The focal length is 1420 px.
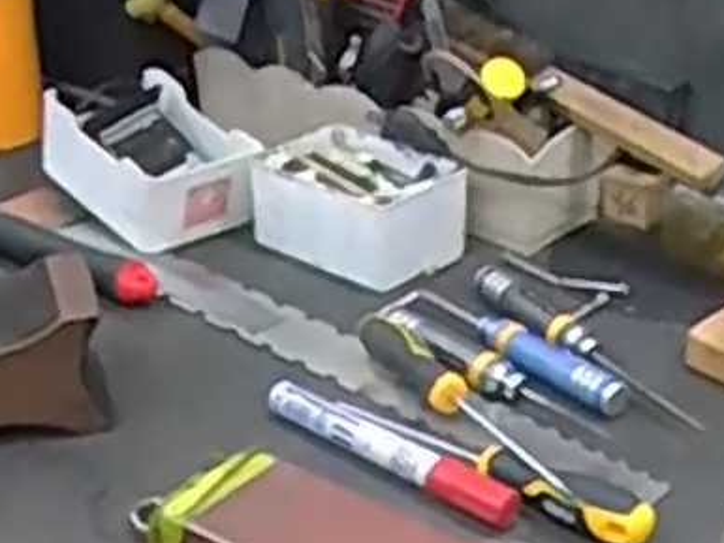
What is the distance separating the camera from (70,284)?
0.614 meters

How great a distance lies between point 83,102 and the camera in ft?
2.623

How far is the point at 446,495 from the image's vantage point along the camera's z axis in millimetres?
571

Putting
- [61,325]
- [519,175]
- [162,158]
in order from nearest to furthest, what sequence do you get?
1. [61,325]
2. [519,175]
3. [162,158]

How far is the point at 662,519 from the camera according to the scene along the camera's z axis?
1.823 feet

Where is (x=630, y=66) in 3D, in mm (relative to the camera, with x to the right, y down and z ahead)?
(152, -116, 794)

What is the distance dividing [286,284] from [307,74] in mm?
135

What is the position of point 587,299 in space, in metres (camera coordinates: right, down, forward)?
(0.116, 0.015, 0.724)

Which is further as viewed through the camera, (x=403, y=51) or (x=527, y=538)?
(x=403, y=51)

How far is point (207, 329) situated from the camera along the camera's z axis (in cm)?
72.2

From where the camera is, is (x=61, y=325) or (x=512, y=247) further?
(x=512, y=247)

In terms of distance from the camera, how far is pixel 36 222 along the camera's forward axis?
838 mm

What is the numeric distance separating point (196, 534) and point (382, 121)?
327 mm

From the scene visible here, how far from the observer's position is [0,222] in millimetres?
819

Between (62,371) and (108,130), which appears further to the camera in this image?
(108,130)

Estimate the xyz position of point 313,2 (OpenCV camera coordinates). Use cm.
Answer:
(-2.7, -15.3, 81.3)

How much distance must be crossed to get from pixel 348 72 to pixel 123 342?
21.3 cm

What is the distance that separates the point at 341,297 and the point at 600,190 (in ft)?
0.528

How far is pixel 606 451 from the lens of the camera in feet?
2.006

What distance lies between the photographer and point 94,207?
0.792 meters

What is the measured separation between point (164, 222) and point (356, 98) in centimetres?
13.4

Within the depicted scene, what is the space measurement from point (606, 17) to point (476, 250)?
0.154 metres

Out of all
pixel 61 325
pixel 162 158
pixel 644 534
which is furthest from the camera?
pixel 162 158
